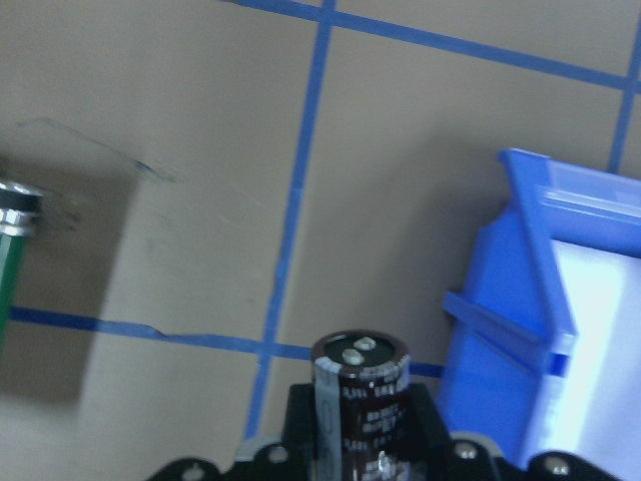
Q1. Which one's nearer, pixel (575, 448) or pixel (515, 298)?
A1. pixel (515, 298)

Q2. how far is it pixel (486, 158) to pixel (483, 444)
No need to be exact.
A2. about 261 mm

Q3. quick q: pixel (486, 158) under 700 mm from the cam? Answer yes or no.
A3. yes

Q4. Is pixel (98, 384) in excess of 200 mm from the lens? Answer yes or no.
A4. yes

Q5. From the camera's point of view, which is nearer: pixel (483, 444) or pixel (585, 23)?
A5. pixel (483, 444)

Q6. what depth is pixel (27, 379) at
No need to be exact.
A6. about 313 mm

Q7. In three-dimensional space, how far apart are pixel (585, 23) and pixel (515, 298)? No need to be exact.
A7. about 210 mm

